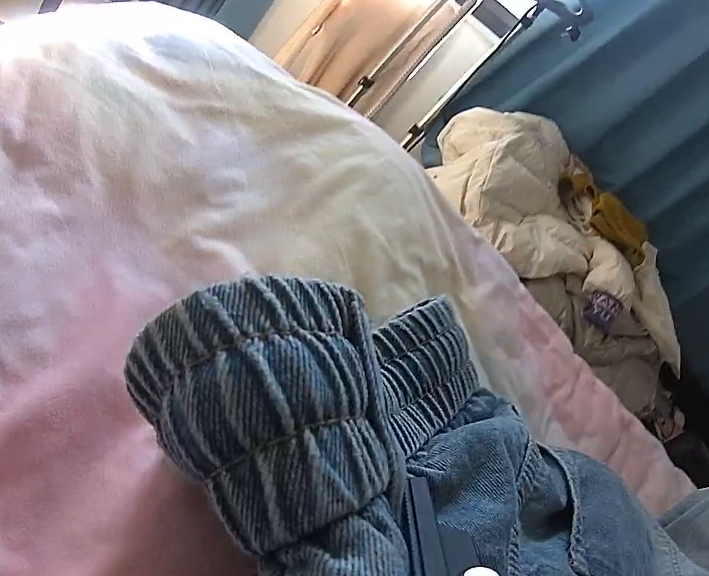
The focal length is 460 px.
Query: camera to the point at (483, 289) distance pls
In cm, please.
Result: It's 42 cm away.
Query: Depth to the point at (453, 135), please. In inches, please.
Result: Roughly 40 in from the viewpoint.
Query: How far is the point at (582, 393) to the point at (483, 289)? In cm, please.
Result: Roughly 18 cm.
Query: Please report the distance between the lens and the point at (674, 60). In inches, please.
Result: The point at (674, 60) sits about 39 in away.
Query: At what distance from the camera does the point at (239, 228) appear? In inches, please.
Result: Its depth is about 10 in.
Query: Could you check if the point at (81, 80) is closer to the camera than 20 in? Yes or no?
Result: Yes
